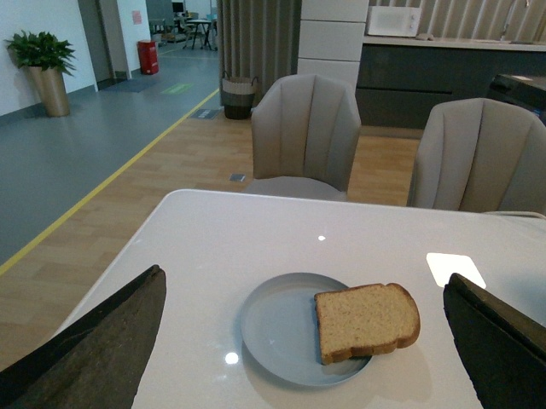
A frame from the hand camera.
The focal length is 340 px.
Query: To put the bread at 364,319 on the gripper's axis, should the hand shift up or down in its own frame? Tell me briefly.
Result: You'd move down.
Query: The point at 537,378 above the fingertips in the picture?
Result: No.
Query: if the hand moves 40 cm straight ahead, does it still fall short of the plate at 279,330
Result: No
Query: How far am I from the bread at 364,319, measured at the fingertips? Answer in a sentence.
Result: The gap from the gripper tips to the bread at 364,319 is around 41.7 cm.
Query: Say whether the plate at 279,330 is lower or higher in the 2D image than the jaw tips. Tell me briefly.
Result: The plate at 279,330 is lower in the 2D image.
